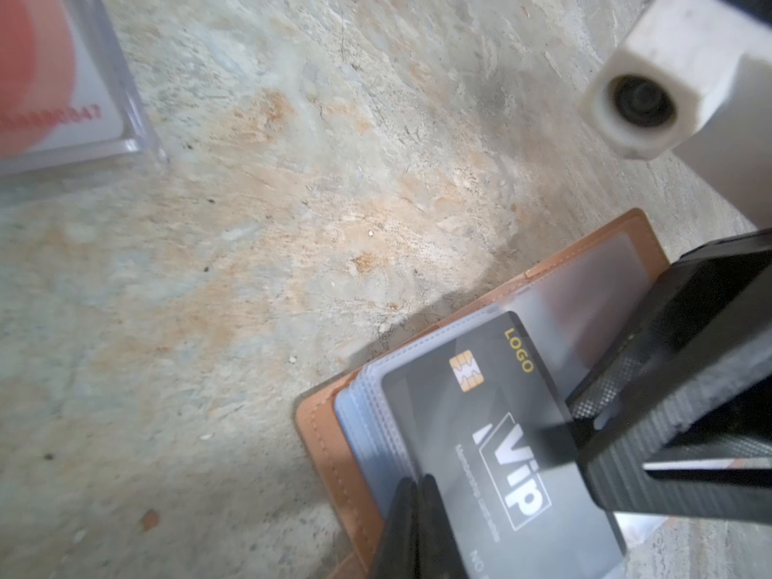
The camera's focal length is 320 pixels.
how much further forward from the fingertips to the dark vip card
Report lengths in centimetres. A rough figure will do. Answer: The gripper's remaining advance to be level with the dark vip card is 1 cm.
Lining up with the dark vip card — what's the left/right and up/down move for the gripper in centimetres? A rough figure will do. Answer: Depth aside, aligning with the dark vip card needs a move of 2 cm to the right and 2 cm up.
